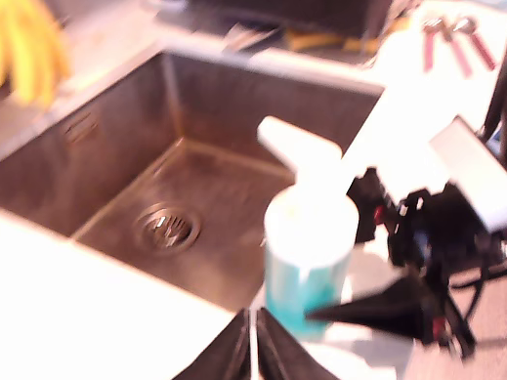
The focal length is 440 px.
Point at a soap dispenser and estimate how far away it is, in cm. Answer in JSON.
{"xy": [313, 218], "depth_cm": 27.4}
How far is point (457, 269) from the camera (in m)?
0.30
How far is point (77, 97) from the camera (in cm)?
64.3
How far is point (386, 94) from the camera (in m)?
0.61
